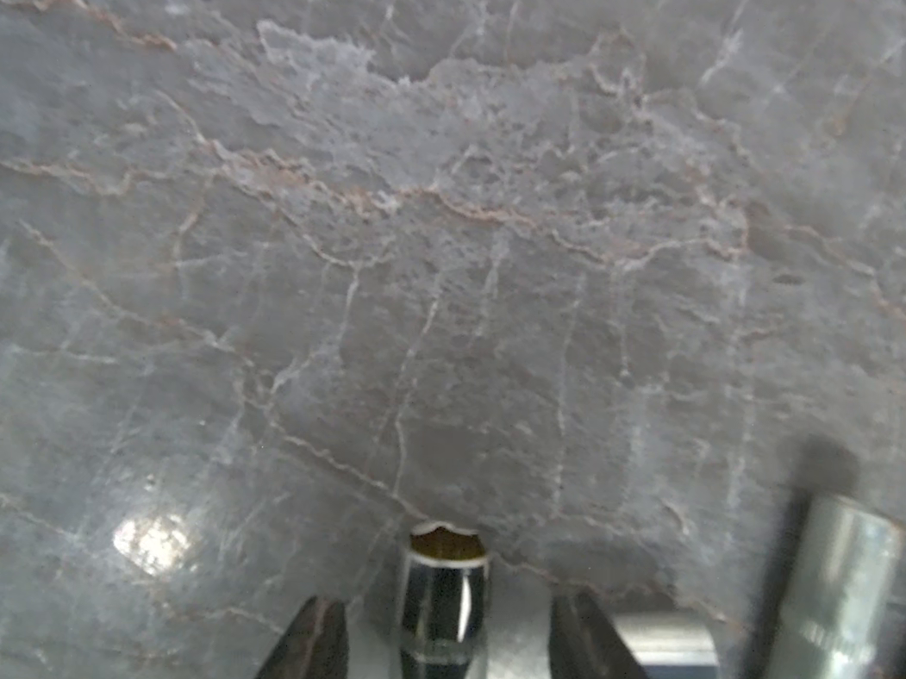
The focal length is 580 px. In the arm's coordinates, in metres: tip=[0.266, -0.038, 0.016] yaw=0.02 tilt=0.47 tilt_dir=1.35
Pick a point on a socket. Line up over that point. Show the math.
Socket: pixel (440, 641)
Where the gripper would land: (446, 619)
Error right in the image ≈ -0.001 m
Error up in the image ≈ -0.002 m
Image right, in the arm's axes = (cos(yaw), sin(yaw)) = (cos(0.02), sin(0.02)) = (1.000, 0.020)
Image up, in the arm's axes = (-sin(yaw), cos(yaw)) = (-0.020, 1.000)
Move = error right * image right + error up * image up = -0.001 * (1.000, 0.020) + (-0.002) * (-0.020, 1.000) = (-0.001, -0.002) m
New position = tip + move = (0.266, -0.038) + (-0.001, -0.002) = (0.265, -0.040) m
Distance to move = sqrt((-0.001)^2 + (-0.002)^2) = 0.002 m
Lined up already (within 0.02 m)? 0.002 < 0.02, so yes
